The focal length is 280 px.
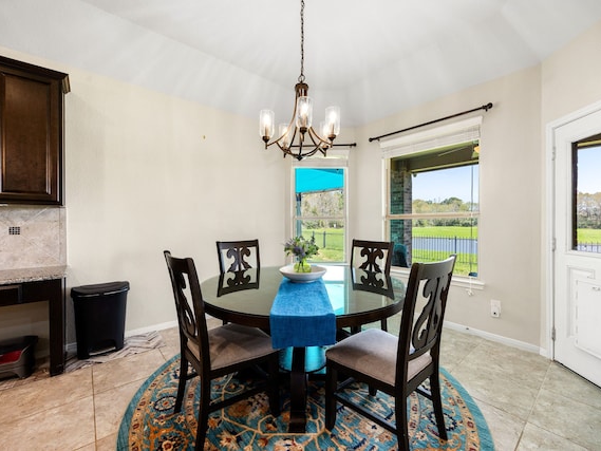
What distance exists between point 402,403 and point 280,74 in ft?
11.4

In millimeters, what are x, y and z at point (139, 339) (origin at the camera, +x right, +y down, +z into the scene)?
(-1659, 1181, 2853)

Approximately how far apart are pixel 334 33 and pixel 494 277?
9.66ft

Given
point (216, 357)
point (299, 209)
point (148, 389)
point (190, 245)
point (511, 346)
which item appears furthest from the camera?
point (299, 209)

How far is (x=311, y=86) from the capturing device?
3647 mm

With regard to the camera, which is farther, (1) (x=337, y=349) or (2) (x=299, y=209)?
(2) (x=299, y=209)

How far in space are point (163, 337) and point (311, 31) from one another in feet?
11.2

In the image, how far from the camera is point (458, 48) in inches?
108

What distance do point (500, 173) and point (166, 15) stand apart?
3.50 meters

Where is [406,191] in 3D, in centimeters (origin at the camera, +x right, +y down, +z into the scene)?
(145, -46, 378)

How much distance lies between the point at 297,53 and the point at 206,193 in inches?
76.0

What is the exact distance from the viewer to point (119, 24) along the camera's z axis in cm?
247

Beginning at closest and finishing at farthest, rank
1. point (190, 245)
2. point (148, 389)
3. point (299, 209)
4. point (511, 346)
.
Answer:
point (148, 389) < point (511, 346) < point (190, 245) < point (299, 209)

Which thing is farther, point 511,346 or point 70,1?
point 511,346

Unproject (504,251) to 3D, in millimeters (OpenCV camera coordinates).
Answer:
(2078, 270, 2813)

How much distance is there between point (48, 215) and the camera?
253 centimetres

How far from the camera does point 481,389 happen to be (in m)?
2.04

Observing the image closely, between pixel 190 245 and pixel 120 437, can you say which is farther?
pixel 190 245

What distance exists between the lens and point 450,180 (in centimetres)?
335

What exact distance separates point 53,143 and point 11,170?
357mm

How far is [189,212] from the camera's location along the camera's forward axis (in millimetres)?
3372

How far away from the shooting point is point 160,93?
3.14m

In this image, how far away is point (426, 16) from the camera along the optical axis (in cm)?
243
